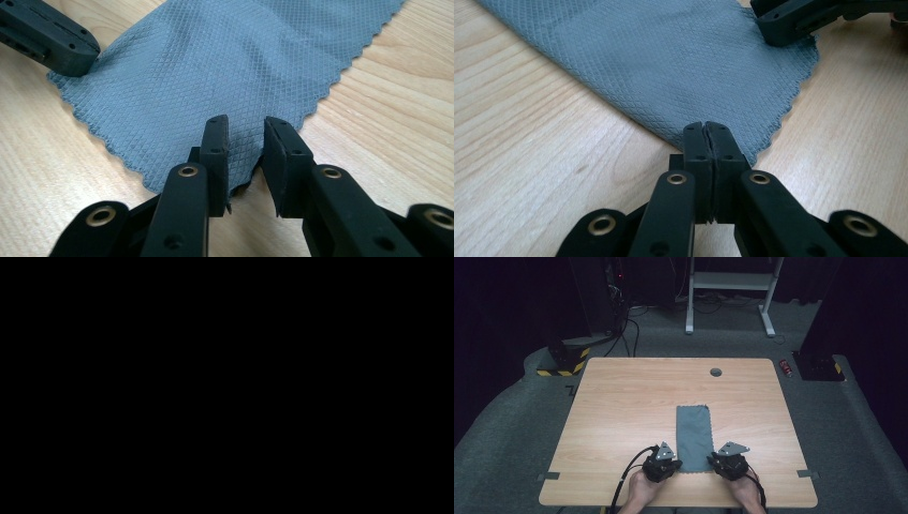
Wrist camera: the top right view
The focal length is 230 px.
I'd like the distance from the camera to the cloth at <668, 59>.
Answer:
roughly 0.124 meters
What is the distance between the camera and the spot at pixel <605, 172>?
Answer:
roughly 0.102 meters
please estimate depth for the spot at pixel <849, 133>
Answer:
roughly 0.128 meters
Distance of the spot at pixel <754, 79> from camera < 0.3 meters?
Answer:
yes
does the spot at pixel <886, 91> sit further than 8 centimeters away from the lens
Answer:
yes
